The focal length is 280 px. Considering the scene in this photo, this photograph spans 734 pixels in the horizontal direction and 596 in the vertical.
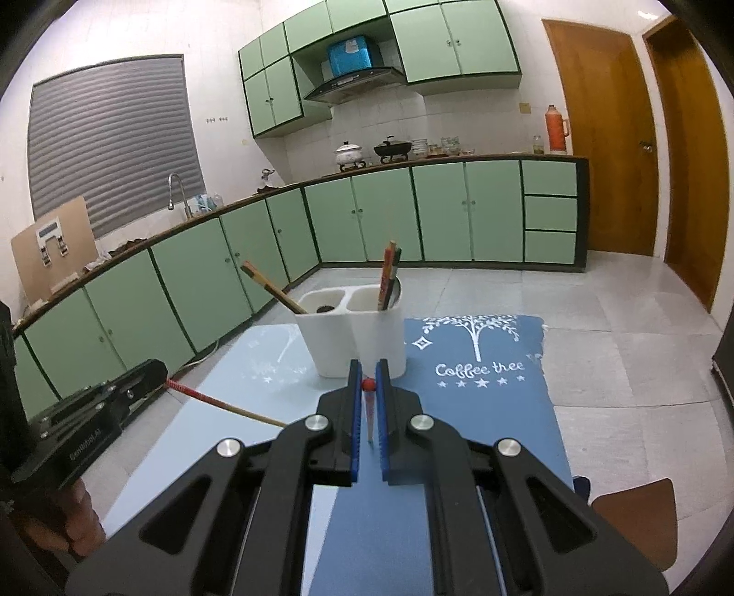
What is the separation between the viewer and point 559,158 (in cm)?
125.0

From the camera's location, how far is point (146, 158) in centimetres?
137.8

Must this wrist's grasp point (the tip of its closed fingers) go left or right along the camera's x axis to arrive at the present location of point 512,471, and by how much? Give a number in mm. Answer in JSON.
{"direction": "right", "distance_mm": 36}

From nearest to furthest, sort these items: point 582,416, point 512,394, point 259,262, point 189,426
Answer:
1. point 512,394
2. point 189,426
3. point 582,416
4. point 259,262

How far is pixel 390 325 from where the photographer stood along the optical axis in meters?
0.359

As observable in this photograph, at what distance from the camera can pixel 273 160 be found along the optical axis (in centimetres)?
250.8

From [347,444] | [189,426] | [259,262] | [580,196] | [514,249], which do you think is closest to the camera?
[347,444]

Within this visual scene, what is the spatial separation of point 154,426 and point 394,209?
2034 mm

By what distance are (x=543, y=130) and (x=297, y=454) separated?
2456 millimetres

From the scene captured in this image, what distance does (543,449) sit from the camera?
0.792ft

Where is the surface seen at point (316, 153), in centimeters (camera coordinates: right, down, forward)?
(-51.8, -147.5, 253.0)

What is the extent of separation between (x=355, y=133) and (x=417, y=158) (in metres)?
0.828

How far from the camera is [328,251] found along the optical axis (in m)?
2.393

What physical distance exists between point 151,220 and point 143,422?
4.472 ft

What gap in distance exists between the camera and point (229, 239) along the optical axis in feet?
5.163

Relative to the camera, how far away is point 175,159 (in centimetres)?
159.4

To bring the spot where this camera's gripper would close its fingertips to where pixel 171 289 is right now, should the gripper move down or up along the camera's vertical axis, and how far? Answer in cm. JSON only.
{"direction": "up", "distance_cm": 9.6}

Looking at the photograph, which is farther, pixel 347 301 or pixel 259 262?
pixel 259 262

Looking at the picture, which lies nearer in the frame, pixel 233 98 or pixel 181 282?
pixel 181 282

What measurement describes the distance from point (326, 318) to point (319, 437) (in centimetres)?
29.8

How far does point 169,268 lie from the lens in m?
1.255

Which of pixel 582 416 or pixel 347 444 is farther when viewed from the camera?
pixel 582 416

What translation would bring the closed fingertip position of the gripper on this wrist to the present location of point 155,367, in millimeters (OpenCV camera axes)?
(-151, 11, 23)

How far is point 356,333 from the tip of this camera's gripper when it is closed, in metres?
0.247

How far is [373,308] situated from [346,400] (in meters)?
0.314

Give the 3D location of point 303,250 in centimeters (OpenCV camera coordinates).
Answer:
(-53.2, -41.2, 226.6)

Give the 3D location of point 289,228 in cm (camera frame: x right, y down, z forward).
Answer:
(-61.6, -56.3, 210.2)
